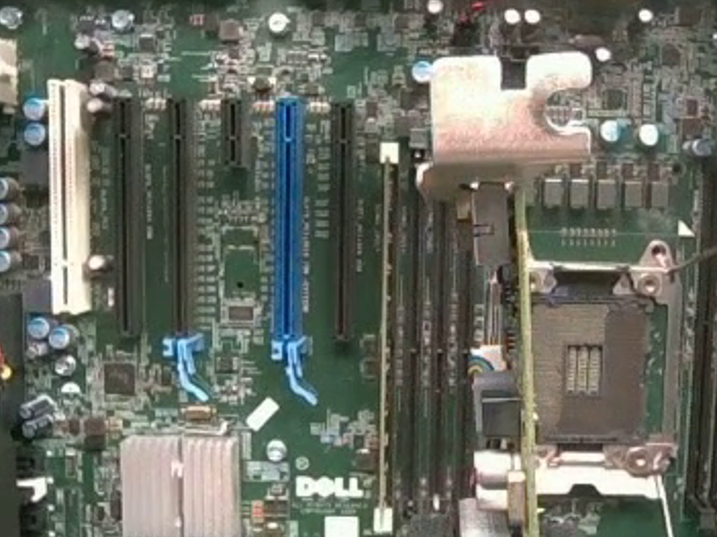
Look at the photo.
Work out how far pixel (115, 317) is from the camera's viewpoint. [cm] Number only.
32.1
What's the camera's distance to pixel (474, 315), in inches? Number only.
12.2
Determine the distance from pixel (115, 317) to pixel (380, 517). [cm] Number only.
12.8
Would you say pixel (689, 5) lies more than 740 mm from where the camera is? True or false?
False.
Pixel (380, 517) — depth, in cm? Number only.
30.6
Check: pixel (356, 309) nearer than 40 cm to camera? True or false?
True.
